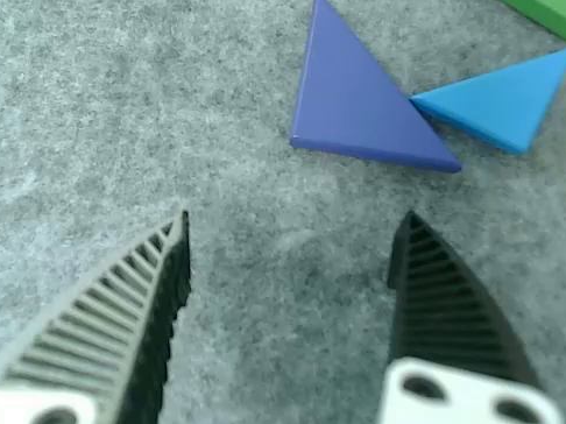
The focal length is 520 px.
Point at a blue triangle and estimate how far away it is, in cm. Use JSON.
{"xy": [499, 106], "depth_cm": 14.5}
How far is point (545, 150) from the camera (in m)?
0.153
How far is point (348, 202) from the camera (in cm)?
15.5
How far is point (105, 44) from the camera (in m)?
0.169
